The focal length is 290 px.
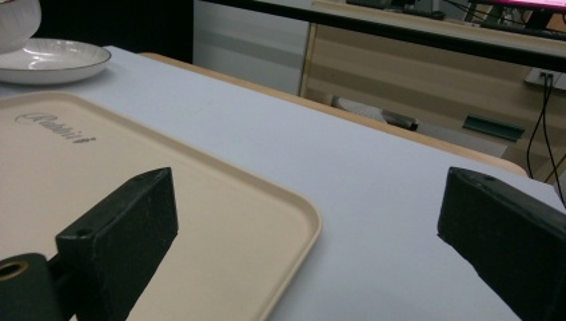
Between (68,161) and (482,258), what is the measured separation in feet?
1.010

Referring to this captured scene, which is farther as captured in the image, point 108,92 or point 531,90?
point 531,90

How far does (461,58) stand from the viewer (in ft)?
3.724

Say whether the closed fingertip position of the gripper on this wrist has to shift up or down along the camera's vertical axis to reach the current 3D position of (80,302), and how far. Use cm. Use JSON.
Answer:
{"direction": "down", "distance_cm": 2.2}

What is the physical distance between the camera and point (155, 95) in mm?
423

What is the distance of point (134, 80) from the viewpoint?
46.5 cm

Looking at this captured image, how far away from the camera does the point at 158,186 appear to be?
79 mm

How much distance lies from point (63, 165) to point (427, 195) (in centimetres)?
34.4

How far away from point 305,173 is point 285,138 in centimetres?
7.6

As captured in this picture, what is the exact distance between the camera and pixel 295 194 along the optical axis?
24.5 centimetres

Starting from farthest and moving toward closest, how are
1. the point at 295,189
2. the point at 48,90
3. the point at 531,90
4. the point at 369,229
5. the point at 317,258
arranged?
1. the point at 531,90
2. the point at 48,90
3. the point at 295,189
4. the point at 369,229
5. the point at 317,258

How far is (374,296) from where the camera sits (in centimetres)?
18.5

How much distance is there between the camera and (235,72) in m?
1.656

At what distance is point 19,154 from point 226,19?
147.8cm

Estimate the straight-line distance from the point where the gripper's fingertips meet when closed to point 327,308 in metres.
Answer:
0.105

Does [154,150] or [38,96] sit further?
[38,96]

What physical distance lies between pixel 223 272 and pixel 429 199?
0.692 feet

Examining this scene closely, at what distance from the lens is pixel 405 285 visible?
195mm

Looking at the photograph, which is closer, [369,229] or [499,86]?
[369,229]

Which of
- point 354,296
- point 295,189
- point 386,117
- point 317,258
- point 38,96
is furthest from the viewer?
point 386,117

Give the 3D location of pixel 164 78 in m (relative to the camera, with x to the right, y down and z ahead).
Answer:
(-0.200, -0.139, 0.492)

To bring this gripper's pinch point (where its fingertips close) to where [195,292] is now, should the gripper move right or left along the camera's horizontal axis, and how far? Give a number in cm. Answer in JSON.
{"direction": "left", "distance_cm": 6.0}

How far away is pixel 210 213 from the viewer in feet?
0.748

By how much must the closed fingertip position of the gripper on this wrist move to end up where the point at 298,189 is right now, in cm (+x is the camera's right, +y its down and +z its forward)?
(0.6, 2.1, 16.1)

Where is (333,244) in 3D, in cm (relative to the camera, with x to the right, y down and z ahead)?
(3.8, 6.4, 22.0)

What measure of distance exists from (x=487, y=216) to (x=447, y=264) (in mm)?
168

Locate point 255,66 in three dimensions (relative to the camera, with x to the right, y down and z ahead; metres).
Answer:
(-0.146, -0.510, 1.576)
